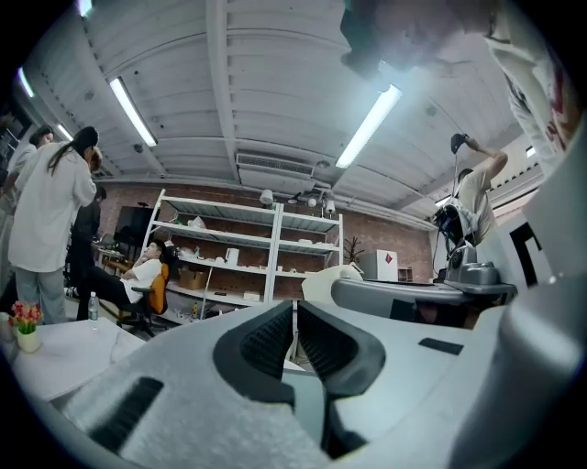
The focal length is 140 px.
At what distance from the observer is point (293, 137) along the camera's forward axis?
1860mm

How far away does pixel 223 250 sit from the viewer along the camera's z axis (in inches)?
92.27

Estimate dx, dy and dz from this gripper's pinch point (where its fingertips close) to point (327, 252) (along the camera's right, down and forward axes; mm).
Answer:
(573, 265, 2262)

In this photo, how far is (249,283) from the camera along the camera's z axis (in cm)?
223.1

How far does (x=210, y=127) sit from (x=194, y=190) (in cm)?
144.1

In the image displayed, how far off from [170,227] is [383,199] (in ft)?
14.45

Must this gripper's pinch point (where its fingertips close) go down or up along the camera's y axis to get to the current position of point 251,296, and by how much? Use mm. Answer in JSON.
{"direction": "down", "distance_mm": 769}

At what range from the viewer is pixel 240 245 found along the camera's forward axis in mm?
2420

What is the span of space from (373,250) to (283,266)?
208.0 centimetres

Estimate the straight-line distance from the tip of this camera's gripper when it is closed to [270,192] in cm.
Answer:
219.4

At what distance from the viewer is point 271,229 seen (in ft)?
8.56

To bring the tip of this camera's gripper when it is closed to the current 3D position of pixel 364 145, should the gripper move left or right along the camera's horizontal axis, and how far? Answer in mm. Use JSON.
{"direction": "right", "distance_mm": 872}

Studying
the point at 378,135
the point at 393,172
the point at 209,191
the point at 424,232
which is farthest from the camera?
the point at 424,232

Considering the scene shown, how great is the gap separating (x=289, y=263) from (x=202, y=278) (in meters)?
1.47

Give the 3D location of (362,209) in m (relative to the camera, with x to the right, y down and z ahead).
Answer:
(1.554, -0.572, 2.953)

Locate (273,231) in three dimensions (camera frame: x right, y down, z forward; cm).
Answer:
(-29.3, -4.2, 191.8)

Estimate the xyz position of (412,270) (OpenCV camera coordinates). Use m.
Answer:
(2.976, 0.926, 2.827)

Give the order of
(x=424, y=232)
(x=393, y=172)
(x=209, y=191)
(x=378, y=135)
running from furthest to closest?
(x=424, y=232) → (x=209, y=191) → (x=393, y=172) → (x=378, y=135)

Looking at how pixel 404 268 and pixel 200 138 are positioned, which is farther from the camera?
pixel 404 268

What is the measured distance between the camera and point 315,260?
260.2cm

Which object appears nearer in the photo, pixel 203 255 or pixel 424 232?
pixel 203 255

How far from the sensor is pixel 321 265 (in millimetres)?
2596

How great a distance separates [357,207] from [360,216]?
1.023ft

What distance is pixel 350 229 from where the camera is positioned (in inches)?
115.94

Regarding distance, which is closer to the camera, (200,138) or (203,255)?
(200,138)

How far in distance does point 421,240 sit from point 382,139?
3.52m

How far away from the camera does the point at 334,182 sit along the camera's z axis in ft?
9.05
